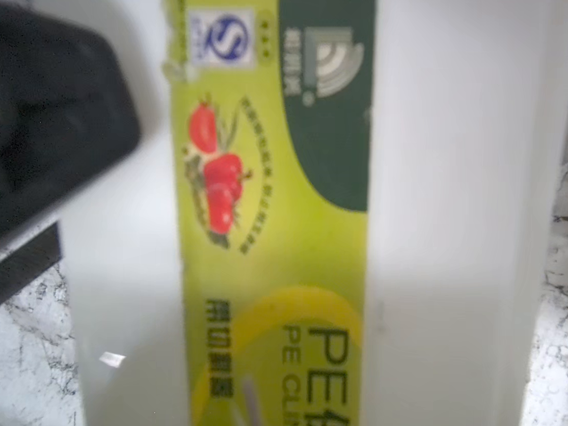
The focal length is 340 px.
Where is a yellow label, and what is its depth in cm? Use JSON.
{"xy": [269, 16], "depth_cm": 5.1}
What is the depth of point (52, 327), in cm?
18.6
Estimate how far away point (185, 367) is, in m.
0.06
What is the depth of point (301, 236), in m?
0.06
